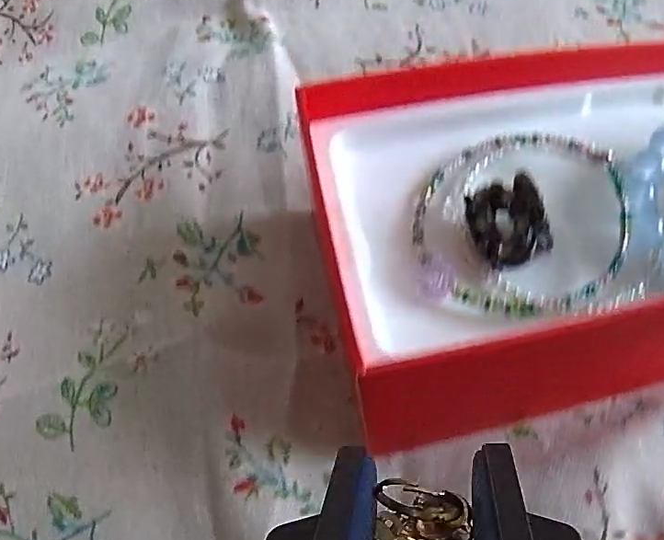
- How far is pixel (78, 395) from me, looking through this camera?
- 20.0cm
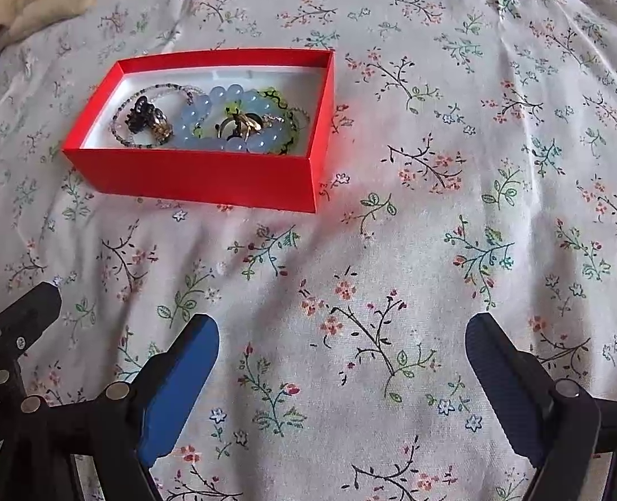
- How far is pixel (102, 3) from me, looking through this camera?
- 34.0cm
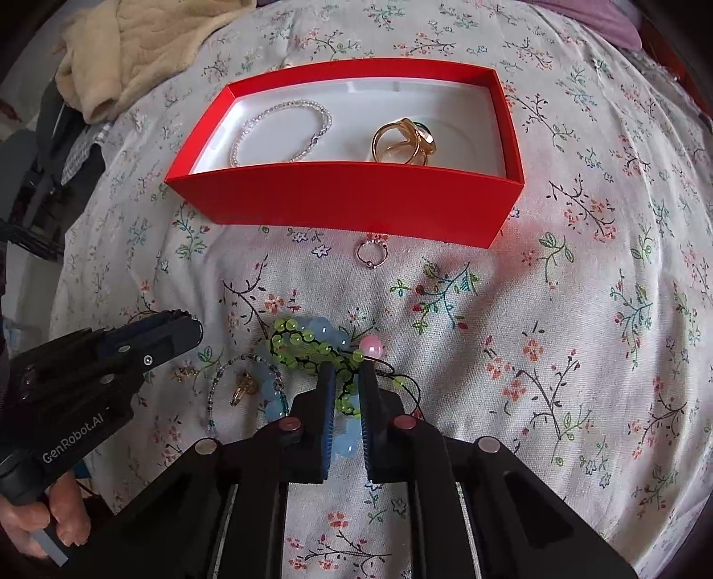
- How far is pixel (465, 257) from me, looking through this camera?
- 13.1cm
